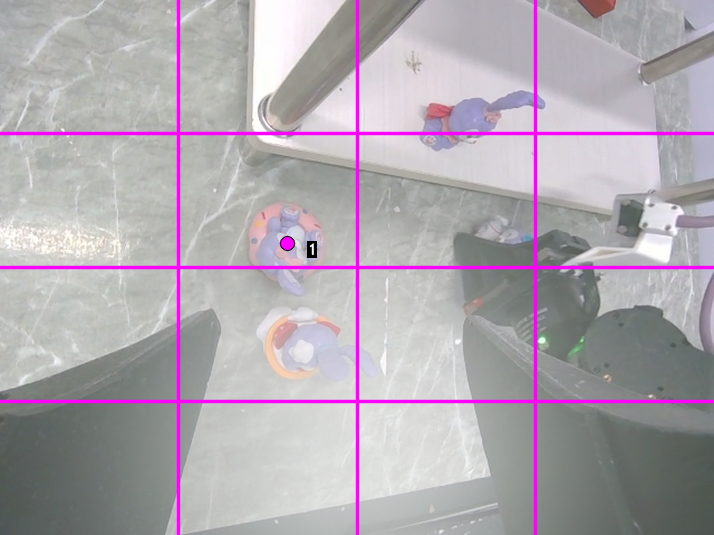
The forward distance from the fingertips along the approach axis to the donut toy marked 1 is 12.5 cm.
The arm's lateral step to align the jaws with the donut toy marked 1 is 4.3 cm to the left.
